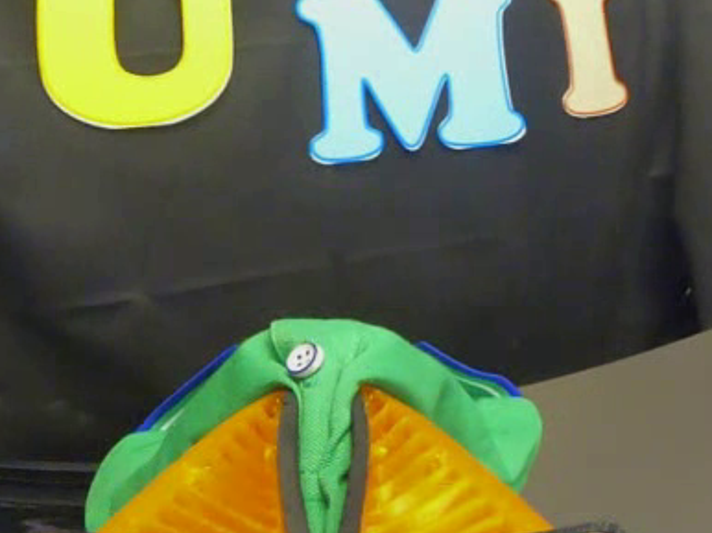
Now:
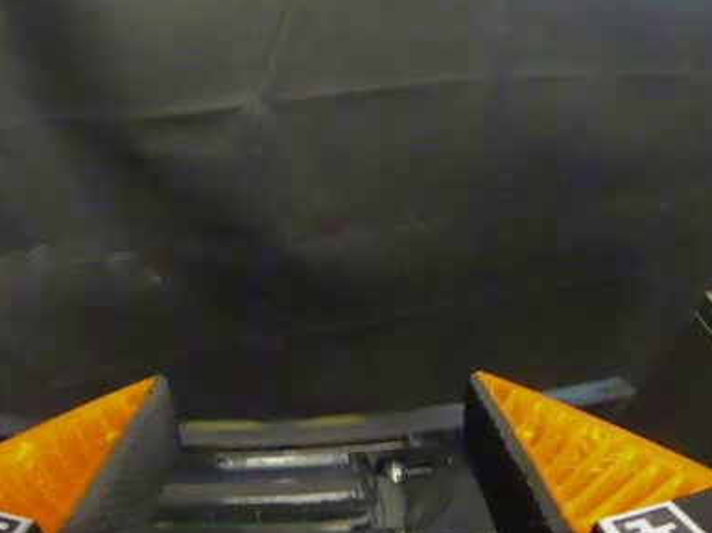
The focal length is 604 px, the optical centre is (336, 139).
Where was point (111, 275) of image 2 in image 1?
[51, 424]
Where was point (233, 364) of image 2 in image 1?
hidden
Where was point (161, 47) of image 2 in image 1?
[68, 257]
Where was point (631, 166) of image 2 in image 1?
[477, 315]
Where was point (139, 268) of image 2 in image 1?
[71, 418]
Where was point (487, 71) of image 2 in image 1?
[325, 256]
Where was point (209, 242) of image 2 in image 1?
[122, 399]
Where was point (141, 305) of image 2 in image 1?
[76, 447]
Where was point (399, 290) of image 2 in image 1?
hidden
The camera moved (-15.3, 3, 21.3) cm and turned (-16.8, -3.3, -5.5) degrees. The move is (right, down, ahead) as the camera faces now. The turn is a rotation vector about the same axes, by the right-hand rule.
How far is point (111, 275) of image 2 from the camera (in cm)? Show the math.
In image 1: (51, 424)
Lens distortion: too large to triangulate
Depth by eye ≈ 66.1 cm
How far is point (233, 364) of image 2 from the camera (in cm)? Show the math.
In image 1: hidden, so can't triangulate
Depth by eye ≈ 76.5 cm
